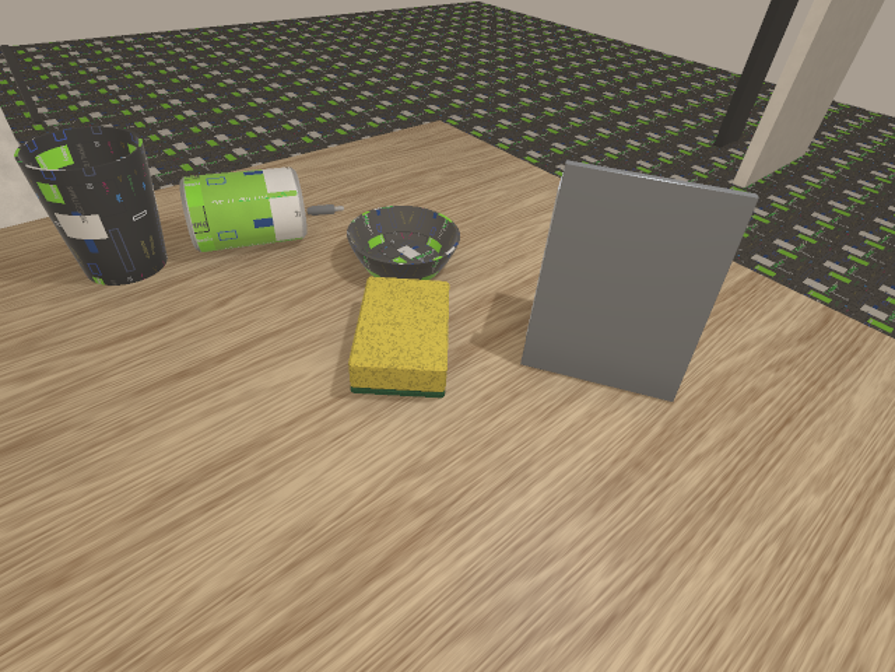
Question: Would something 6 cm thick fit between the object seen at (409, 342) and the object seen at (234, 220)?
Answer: yep

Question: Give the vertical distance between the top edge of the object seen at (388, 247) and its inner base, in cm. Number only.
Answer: 3

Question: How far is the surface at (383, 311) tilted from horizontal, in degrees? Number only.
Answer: 0

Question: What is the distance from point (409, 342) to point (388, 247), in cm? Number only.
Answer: 19

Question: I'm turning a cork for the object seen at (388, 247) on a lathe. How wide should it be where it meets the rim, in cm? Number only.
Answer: 11

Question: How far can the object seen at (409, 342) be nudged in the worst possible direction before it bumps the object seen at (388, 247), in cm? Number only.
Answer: 2

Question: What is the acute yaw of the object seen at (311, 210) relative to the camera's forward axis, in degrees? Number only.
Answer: 70

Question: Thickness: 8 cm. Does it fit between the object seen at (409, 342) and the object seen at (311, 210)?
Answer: yep

